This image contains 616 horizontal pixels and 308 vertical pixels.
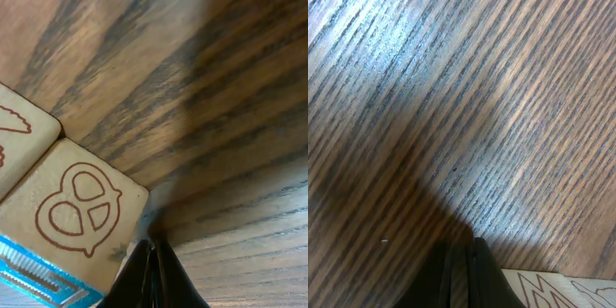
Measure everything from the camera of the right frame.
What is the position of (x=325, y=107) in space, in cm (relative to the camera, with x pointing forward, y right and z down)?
(8.0, -4.0, -1.4)

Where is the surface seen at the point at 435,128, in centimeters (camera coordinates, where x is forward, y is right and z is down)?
(8.8, -0.8, -0.8)

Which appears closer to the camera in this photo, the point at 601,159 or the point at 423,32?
the point at 423,32

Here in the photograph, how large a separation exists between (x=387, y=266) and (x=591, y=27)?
105 mm

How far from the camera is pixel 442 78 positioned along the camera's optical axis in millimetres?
86

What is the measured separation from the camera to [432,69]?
8.5 centimetres

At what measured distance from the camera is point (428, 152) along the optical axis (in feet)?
0.29

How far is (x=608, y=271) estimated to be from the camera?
11.2 cm

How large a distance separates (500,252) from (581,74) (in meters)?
0.07

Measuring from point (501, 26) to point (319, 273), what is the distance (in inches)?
3.85

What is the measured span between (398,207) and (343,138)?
0.091 ft

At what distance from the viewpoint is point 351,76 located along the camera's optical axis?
0.264ft

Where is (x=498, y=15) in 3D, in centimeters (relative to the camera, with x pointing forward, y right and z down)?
(8.6, 1.1, -4.3)

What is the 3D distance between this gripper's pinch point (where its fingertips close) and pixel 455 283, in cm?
1.2

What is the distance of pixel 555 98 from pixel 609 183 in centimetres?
3.9

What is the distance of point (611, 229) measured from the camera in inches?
4.29

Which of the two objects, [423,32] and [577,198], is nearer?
[423,32]

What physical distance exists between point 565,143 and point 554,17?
0.137 feet

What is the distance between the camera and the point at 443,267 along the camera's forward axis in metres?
0.07

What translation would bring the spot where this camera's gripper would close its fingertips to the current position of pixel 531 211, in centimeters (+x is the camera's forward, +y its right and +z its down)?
(0.5, 2.8, -1.3)

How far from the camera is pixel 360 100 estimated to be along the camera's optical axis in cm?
8.2

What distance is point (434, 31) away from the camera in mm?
83

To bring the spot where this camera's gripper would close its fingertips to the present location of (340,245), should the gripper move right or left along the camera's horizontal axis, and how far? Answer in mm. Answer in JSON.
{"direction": "left", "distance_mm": 36}
